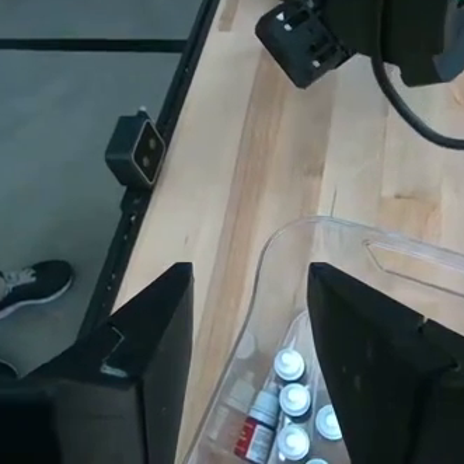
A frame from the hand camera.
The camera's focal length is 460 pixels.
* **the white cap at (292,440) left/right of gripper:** right
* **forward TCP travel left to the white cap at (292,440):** 0.093 meters
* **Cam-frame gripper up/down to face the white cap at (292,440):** down
